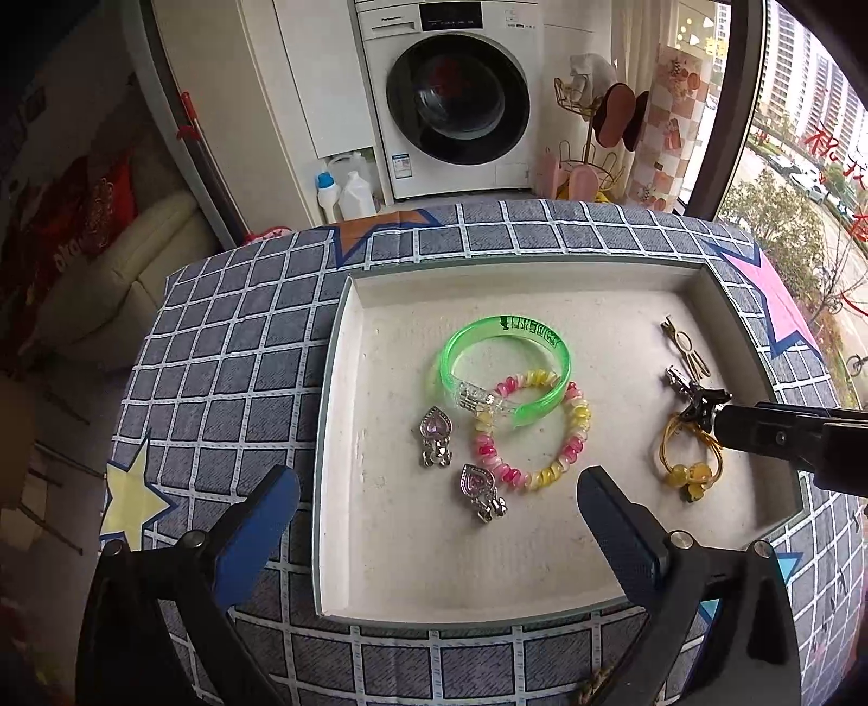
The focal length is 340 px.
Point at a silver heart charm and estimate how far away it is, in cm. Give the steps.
Pixel: (435, 427)
Edge pixels: (435, 406), (435, 463)
Size in pixels = 463 − 406 = 57 px
True size ≈ 3.3 cm
Distance from the camera = focal length × true size / size in pixels = 340 × 3.3 / 57 = 19.7 cm
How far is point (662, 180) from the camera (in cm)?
67.5
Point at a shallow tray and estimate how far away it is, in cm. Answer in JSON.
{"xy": [402, 550], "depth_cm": 15.7}
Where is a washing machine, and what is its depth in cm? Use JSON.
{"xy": [438, 92], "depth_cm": 79.5}
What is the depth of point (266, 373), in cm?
22.6
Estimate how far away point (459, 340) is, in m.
0.206
